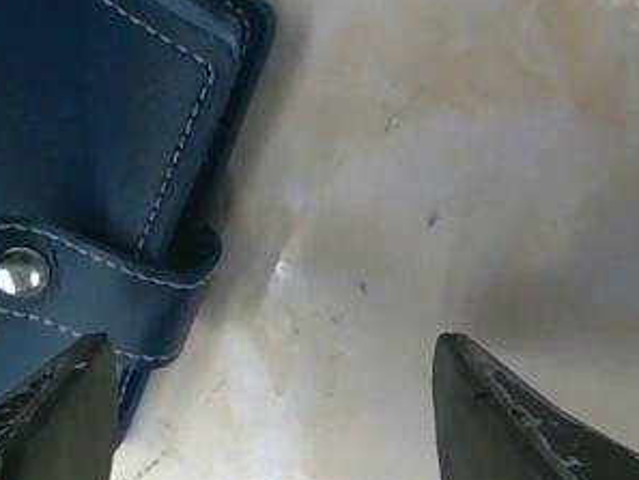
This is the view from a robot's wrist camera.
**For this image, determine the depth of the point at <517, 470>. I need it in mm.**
That's 95 mm.

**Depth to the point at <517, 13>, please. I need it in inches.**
Approximately 5.4 in.

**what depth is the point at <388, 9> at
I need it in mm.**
I'd estimate 146 mm.

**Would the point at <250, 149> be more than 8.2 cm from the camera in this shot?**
Yes

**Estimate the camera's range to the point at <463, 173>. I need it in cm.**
It's 14.8 cm away.

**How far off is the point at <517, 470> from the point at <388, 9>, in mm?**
Around 79 mm.

